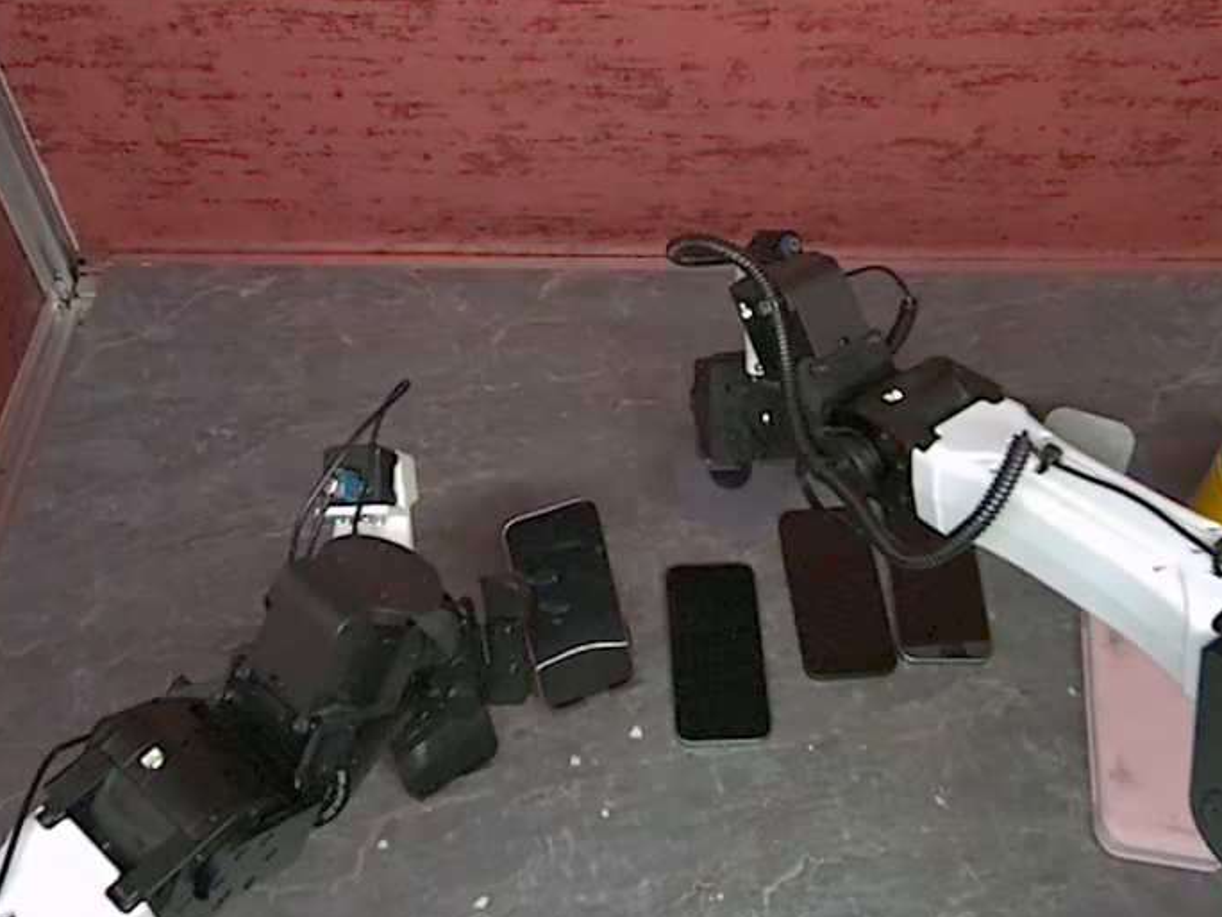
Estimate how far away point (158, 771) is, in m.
0.513
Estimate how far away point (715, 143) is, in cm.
115.1
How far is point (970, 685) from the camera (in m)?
0.969
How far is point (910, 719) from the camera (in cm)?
94.8
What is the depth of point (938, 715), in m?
0.949
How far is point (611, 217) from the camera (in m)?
1.228
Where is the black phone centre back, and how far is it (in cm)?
(558, 567), 90.5 cm
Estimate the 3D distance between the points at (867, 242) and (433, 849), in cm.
69.2
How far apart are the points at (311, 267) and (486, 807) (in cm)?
55.9
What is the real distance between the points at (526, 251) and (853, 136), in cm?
33.6
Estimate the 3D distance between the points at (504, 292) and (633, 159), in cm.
17.5
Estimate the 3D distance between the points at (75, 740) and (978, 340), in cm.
88.0
